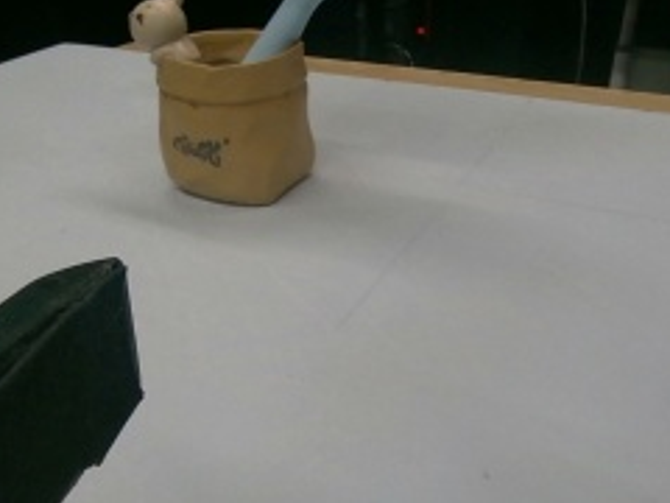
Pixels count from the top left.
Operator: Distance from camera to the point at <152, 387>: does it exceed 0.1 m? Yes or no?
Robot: yes
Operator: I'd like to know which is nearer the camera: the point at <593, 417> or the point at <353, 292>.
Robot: the point at <593, 417>
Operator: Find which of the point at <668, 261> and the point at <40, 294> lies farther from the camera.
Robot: the point at <668, 261>
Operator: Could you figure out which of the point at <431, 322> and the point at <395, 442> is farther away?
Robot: the point at <431, 322>
